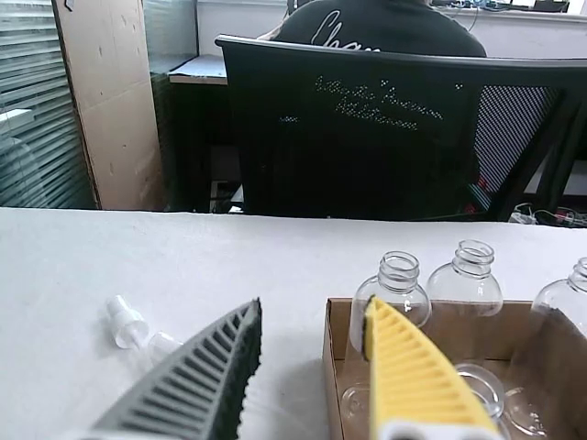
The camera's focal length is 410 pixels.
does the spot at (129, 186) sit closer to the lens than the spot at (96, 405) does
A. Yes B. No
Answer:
B.
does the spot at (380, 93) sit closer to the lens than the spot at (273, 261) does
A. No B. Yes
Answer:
A.
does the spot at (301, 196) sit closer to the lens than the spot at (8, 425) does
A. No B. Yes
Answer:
A.
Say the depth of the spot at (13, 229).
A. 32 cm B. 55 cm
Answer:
B.
